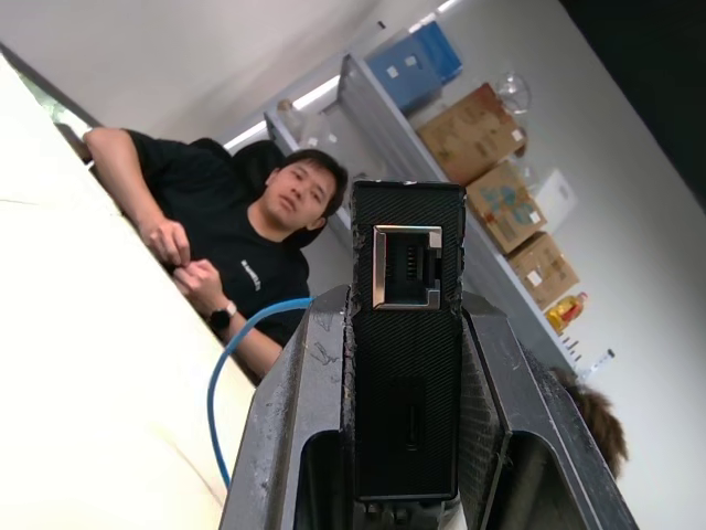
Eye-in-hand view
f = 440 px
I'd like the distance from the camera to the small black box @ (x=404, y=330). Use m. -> Roughly 0.082 metres
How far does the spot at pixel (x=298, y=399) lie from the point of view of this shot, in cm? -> Roughly 6.4 centimetres
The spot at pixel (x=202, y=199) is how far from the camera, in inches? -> Roughly 40.0 inches
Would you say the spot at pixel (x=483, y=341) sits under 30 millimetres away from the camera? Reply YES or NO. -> NO
